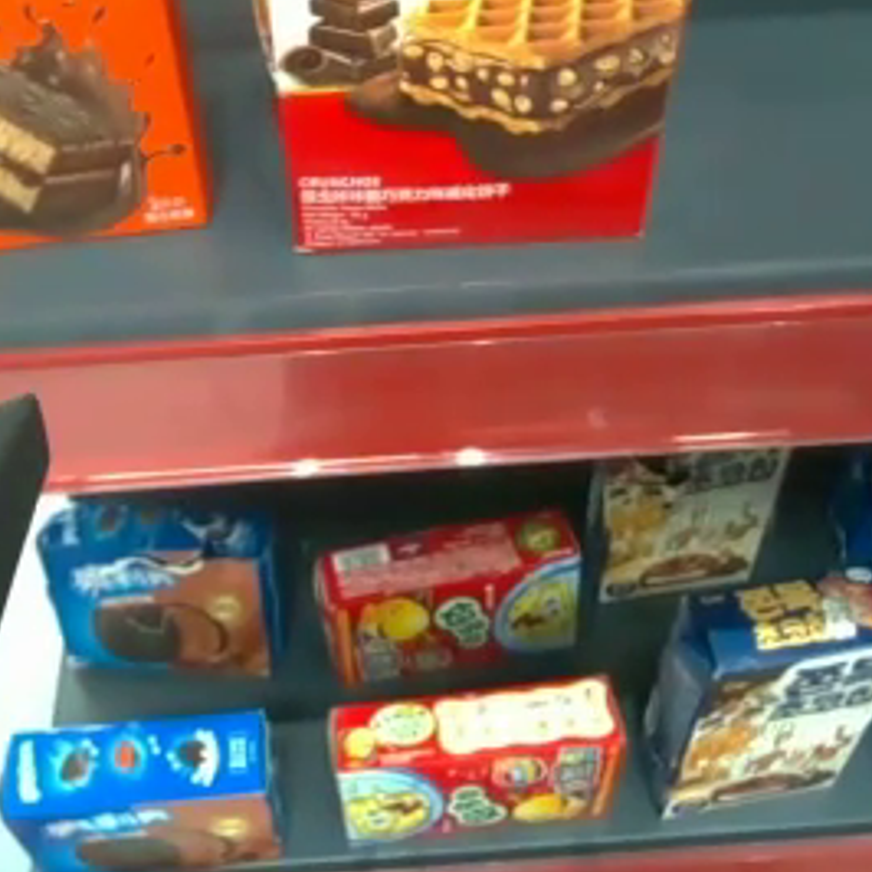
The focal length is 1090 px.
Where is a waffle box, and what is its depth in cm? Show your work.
Position in the image: (467, 18)
Edge pixels: (270, 75), (673, 75)
Apparent size = 673 − 270 = 403 px
Physical size ≈ 9.7 cm
Depth = focal length × physical size ÷ apparent size = 1090 × 9.7 ÷ 403 = 26.2 cm
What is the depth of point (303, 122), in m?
0.266
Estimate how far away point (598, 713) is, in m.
0.551
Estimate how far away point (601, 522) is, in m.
0.618
